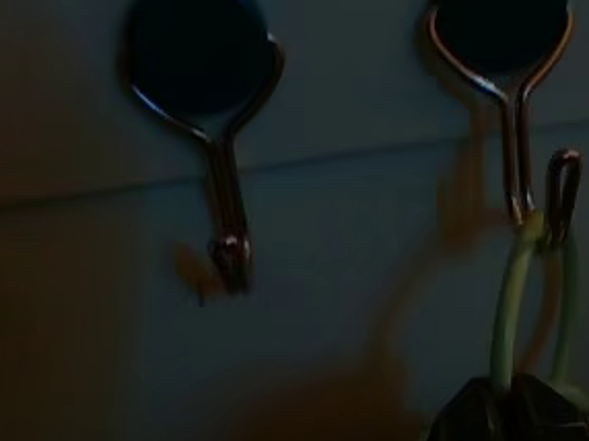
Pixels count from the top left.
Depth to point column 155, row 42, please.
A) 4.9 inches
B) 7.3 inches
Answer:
A)
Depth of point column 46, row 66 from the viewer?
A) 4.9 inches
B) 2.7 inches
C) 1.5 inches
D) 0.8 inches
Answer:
A)
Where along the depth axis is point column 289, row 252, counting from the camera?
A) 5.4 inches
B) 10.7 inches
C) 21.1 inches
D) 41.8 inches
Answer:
A)
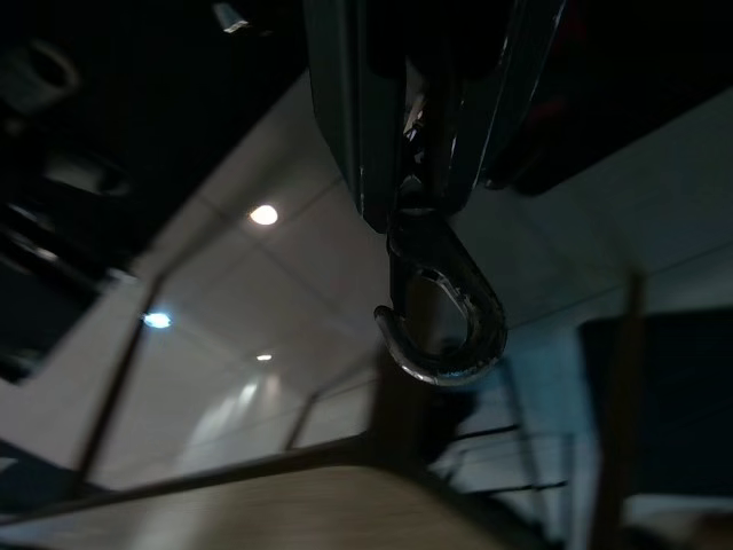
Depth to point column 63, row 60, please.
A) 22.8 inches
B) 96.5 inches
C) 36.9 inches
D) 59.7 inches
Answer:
C)
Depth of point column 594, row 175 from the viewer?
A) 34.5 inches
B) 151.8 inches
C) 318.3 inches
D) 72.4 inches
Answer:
A)
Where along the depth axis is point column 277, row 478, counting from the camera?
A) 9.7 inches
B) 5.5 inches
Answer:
A)
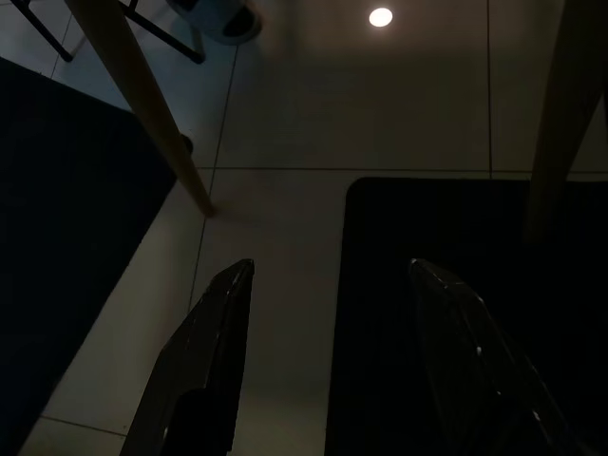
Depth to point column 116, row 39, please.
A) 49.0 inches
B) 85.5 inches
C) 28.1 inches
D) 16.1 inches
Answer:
D)
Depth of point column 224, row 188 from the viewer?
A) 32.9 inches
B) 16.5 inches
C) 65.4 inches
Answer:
A)
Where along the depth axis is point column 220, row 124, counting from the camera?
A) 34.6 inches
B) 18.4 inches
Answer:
A)
